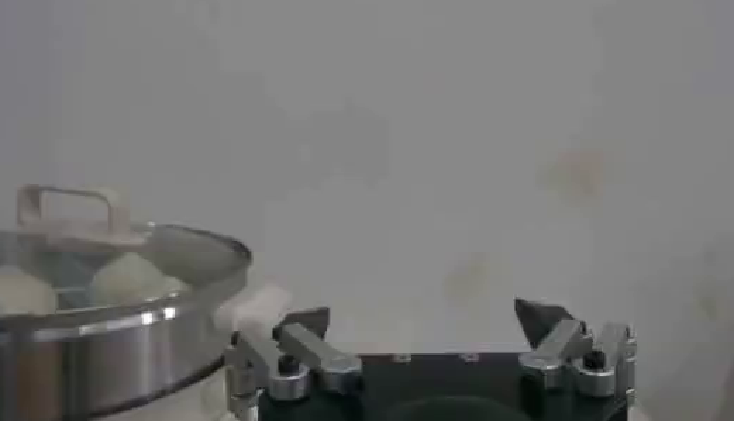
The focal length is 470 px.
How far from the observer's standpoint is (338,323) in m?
0.78

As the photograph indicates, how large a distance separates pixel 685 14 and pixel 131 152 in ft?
2.88

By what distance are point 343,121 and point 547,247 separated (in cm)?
37.7

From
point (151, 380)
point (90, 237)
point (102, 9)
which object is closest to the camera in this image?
point (151, 380)

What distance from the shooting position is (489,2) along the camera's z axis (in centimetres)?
67.4

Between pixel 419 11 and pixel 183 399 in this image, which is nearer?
pixel 183 399

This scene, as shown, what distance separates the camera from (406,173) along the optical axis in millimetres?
733

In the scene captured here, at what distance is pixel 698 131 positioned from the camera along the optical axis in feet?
2.15

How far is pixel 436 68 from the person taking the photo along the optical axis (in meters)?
0.70

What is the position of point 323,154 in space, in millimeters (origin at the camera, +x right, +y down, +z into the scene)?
(-67, -89, 747)

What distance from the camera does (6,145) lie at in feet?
2.67

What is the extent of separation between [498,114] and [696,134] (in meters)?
0.30

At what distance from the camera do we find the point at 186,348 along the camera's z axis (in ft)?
1.19

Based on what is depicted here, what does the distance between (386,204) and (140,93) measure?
43.5 cm

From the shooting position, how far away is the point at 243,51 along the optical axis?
2.439ft

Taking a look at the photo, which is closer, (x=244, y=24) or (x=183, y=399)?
(x=183, y=399)

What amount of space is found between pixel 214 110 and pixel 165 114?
0.08 m

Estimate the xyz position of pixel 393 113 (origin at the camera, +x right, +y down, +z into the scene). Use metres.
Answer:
(0.043, -0.151, 0.723)

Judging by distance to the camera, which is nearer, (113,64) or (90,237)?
(90,237)

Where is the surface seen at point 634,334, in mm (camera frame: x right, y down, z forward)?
(431, 200, 716)

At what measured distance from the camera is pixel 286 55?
0.73 metres

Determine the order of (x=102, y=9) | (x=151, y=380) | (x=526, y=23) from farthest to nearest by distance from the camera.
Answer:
(x=102, y=9) > (x=526, y=23) > (x=151, y=380)

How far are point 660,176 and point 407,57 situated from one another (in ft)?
1.40
